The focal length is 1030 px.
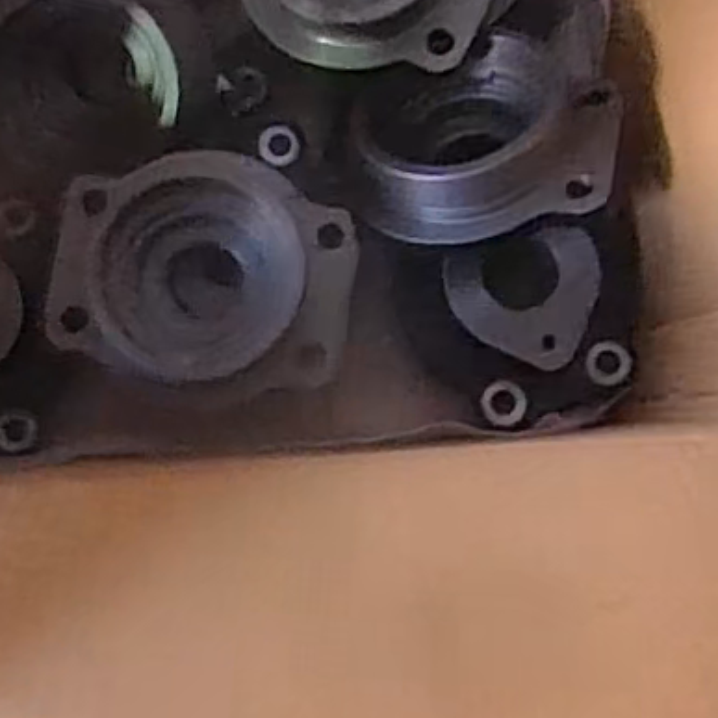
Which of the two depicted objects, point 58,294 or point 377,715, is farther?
point 58,294

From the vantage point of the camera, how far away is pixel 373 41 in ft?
1.40

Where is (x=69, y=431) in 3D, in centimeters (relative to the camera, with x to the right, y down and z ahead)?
(-12.7, 3.2, 44.9)

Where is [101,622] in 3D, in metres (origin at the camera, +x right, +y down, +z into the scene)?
(-0.064, 0.066, 0.256)

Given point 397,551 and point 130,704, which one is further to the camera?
point 397,551

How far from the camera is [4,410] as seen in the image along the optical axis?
0.45 meters

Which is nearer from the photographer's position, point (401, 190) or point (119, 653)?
point (119, 653)

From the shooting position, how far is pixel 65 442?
0.45 meters

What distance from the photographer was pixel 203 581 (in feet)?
0.87

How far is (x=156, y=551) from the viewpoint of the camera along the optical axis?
272 millimetres

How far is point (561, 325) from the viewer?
1.459 feet

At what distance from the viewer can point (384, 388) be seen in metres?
0.48

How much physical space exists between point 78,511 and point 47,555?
0.057 ft

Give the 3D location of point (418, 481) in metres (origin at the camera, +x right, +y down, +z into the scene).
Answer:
(0.016, 0.033, 0.286)

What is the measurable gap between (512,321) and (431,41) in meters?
0.12

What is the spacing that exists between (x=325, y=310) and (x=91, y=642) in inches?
7.80

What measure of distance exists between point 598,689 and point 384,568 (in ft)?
0.19

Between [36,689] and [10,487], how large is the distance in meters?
0.07

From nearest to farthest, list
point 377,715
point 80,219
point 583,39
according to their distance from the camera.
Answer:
point 377,715, point 80,219, point 583,39

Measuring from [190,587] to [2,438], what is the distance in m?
0.21

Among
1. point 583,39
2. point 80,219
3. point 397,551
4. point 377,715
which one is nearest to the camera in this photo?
point 377,715

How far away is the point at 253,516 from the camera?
28.1cm

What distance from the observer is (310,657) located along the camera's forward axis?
250mm
